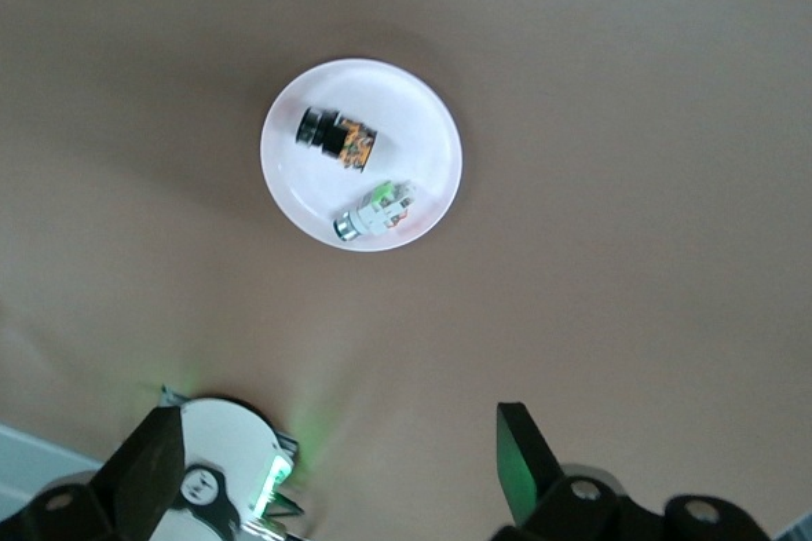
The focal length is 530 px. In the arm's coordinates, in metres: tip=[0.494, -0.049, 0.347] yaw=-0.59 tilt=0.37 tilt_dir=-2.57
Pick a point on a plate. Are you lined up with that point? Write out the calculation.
Plate: pixel (416, 149)
Going straight down, the gripper lands at: (416, 117)
Error right in the picture ~ 0.000 m
Error up in the picture ~ -0.030 m
Picture right, in the arm's axes = (cos(yaw), sin(yaw)) = (cos(-0.59), sin(-0.59)) = (0.831, -0.556)
Picture up, in the arm's axes = (-sin(yaw), cos(yaw)) = (0.556, 0.831)
Move = error right * picture right + error up * picture up = 0.000 * (0.831, -0.556) + (-0.030) * (0.556, 0.831) = (-0.017, -0.025) m
Goal = tip + move = (0.494, -0.049) + (-0.017, -0.025) = (0.477, -0.074) m
Distance to move = sqrt((-0.017)**2 + (-0.025)**2) = 0.030 m
Lined up (within 0.02 m)? 0.030 >= 0.02, so no
